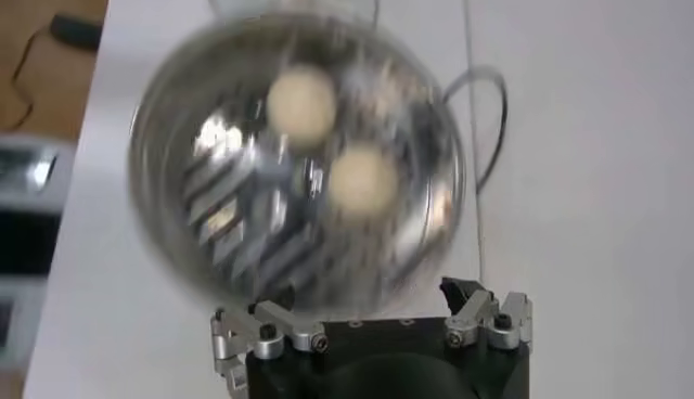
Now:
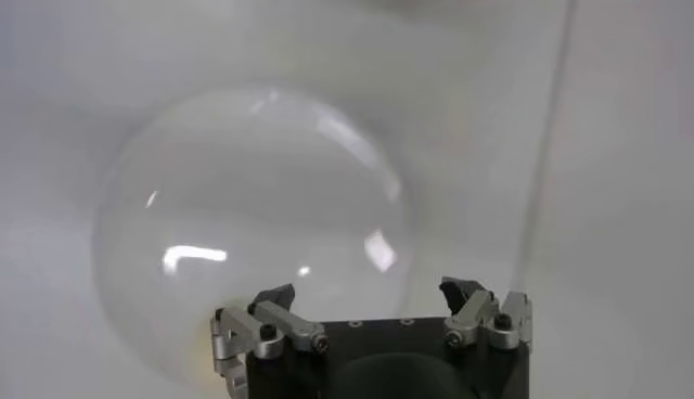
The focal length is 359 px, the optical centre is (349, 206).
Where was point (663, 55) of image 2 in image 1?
[561, 258]
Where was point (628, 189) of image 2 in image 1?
[568, 382]
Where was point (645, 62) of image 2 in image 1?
[549, 268]
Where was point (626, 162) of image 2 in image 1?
[558, 358]
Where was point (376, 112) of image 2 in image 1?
hidden
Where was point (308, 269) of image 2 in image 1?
out of view
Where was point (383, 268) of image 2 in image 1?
out of view
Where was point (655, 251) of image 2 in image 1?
out of view
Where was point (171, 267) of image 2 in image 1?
out of view
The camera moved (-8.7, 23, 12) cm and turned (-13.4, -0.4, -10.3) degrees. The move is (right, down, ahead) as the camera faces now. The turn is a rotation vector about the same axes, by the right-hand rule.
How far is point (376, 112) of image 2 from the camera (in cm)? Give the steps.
Same point in image 1: hidden, so can't triangulate
Depth by eye ≈ 42.2 cm
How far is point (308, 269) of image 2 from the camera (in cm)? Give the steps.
Same point in image 1: out of view, so can't triangulate
Depth by eye ≈ 40.2 cm
